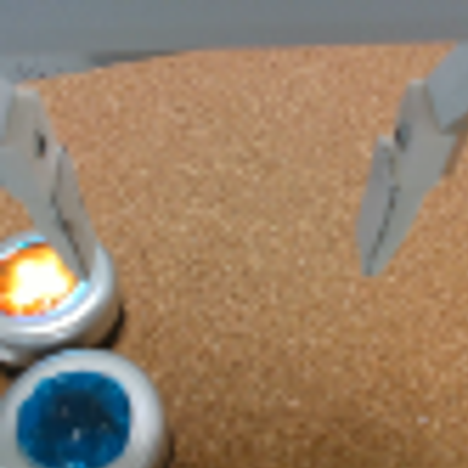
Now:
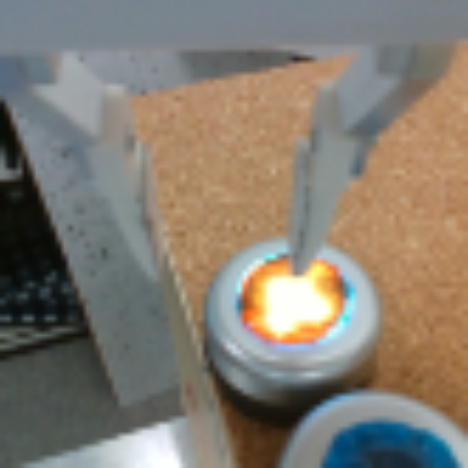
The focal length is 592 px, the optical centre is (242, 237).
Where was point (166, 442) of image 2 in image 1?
hidden
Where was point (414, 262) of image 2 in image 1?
[178, 243]
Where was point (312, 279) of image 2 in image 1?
[55, 261]
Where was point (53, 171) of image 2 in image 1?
out of view
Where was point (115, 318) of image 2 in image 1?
hidden
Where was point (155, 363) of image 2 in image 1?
hidden
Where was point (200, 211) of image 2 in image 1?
[1, 199]
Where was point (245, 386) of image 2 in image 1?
out of view
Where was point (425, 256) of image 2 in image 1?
[188, 238]
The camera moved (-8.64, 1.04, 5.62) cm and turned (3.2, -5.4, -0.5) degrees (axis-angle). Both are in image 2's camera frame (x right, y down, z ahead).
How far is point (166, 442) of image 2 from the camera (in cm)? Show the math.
Match in image 1: hidden, so can't triangulate
Depth ≈ 67.3 cm
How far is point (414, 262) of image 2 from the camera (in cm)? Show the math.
Match in image 1: (178, 243)
Lens distortion: small
With the camera's turn undone = (178, 243) rotated by (-3.2, 5.4, 0.5) degrees = (234, 276)
Disparity in x = 234 - 414 = -180 px
Pixels from centre = 234 - 242 = -8 px
Depth = (focal length × move right - pixels from centre × move ahead) / disparity = (592 × (-8.64) - (-8) × 5.62) / (-180) = (-5114.88 - (-44.96)) / (-180) = -5069.92 / (-180) = 28.2 cm
